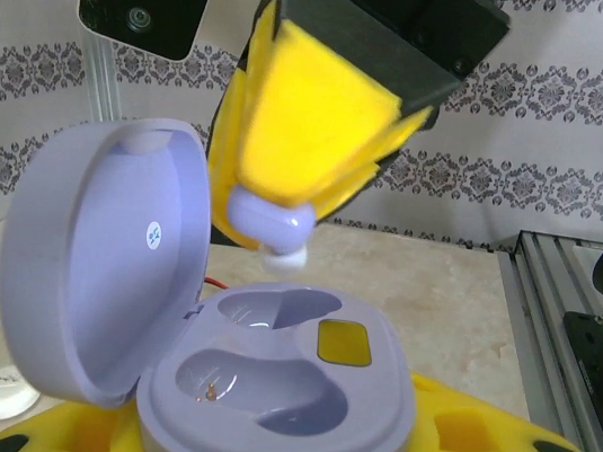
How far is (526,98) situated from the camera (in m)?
0.618

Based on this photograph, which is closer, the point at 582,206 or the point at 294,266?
the point at 294,266

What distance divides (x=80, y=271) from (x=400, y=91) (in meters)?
0.077

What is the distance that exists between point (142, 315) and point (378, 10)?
11.1 centimetres

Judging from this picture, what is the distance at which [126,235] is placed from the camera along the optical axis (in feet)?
0.249

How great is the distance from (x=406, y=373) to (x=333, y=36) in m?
0.075

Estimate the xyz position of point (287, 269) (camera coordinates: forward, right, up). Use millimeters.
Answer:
(110, -3, -11)

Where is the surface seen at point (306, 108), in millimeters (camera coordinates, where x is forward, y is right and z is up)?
(97, 1, 25)

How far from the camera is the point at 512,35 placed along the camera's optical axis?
59.3 centimetres

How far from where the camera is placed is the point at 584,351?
44.2cm

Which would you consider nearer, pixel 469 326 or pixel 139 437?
pixel 139 437

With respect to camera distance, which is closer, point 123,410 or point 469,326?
point 123,410

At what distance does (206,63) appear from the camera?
0.725m

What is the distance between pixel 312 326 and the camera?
78 millimetres

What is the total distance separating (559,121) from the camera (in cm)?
61.8

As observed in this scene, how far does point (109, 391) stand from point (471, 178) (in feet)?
2.260

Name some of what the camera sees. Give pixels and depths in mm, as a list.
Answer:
- lilac charging case [271, 396]: 67 mm
- lilac earbud [274, 221]: 99 mm

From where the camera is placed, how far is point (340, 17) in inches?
4.36
